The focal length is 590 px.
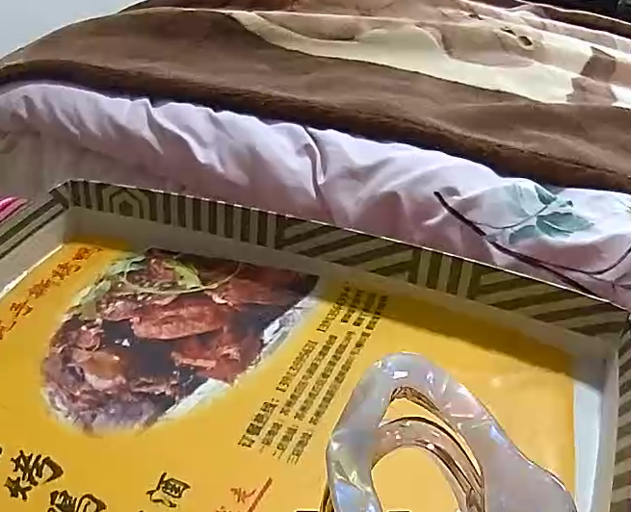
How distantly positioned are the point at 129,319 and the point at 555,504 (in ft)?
0.741

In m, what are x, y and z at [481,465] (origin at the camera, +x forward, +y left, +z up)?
(0.115, -0.035, -0.043)

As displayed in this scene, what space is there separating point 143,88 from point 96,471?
0.589 metres

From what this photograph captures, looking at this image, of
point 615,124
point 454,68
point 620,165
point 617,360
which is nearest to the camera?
point 617,360

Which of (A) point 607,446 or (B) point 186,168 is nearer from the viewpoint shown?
(A) point 607,446

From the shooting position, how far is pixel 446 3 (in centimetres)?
120.1

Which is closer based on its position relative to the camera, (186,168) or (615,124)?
(186,168)

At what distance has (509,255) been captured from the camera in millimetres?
506

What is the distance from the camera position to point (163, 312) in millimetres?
285

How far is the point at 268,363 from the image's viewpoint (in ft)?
0.834

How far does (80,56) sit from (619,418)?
0.769 metres

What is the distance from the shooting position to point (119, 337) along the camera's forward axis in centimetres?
26.9

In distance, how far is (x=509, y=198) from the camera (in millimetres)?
526

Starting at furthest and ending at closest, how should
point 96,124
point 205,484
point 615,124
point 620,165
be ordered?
point 615,124 → point 96,124 → point 620,165 → point 205,484

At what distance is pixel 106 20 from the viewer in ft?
2.714

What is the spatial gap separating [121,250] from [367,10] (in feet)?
2.903

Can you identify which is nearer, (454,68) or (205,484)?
(205,484)

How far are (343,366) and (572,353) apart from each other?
109 mm

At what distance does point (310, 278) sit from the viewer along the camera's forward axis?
1.009ft

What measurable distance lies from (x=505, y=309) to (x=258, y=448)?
13.3cm

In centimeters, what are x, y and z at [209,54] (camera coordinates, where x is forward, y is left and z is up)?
(79.6, 14.8, 28.9)

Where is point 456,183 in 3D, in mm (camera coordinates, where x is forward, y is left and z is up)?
(541, -129, 70)

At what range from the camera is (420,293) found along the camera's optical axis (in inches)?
11.25
